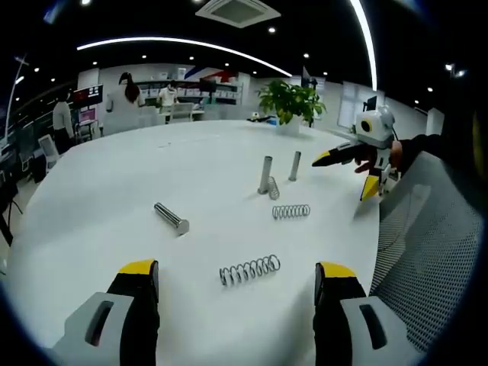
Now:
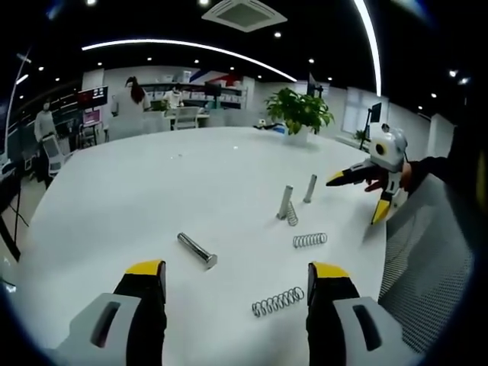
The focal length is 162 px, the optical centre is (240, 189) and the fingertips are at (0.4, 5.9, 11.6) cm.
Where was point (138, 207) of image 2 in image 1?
[125, 187]
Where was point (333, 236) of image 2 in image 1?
[319, 212]
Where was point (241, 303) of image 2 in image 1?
[209, 269]
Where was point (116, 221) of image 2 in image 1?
[103, 199]
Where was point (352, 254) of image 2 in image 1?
[341, 231]
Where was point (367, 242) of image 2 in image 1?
[358, 219]
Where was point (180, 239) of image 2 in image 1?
[156, 208]
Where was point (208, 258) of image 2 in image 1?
[179, 222]
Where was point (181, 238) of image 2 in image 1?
[158, 208]
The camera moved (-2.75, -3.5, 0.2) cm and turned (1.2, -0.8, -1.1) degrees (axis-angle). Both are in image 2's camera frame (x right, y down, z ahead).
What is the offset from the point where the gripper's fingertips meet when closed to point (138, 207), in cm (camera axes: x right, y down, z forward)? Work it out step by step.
Same point in image 1: (125, 187)
Lens distortion: too large to triangulate
Estimated depth ≈ 23.8 cm
Right of the camera ≈ -17.7 cm
Down from the camera ≈ 3.2 cm
Offset = (right, down, depth) − fingertips = (-17.7, 3.2, 23.8) − (0.4, 5.9, 11.6) = (-18.1, -2.7, 12.2) cm
Would the fingertips close on that exact spot? no
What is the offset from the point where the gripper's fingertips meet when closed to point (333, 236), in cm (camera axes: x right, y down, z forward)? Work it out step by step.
Same point in image 1: (319, 212)
Lens distortion: too large to triangulate
Estimated depth ≈ 21.9 cm
Right of the camera ≈ 14.8 cm
Down from the camera ≈ 7.6 cm
Offset = (right, down, depth) − fingertips = (14.8, 7.6, 21.9) − (0.4, 5.9, 11.6) = (14.4, 1.7, 10.3) cm
Would the fingertips close on that exact spot? no
